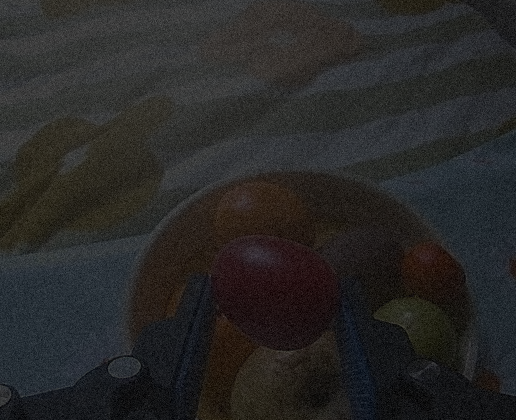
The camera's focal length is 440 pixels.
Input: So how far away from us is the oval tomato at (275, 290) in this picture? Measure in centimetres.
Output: 10.5 cm
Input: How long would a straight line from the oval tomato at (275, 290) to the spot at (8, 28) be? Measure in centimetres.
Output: 91.9 cm
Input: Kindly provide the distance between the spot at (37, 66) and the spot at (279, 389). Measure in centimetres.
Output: 74.7 cm
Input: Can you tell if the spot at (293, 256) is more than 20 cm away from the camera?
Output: Nope
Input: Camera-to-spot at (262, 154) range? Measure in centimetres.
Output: 58.3 cm
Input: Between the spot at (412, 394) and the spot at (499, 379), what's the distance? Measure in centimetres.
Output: 21.6 cm
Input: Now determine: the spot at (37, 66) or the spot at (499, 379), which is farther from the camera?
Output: The spot at (37, 66)
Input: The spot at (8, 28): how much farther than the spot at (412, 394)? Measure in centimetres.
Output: 67.3 cm
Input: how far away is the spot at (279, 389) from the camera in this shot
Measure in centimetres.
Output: 17.1 cm
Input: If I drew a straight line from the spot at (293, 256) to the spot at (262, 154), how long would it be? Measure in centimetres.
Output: 48.1 cm
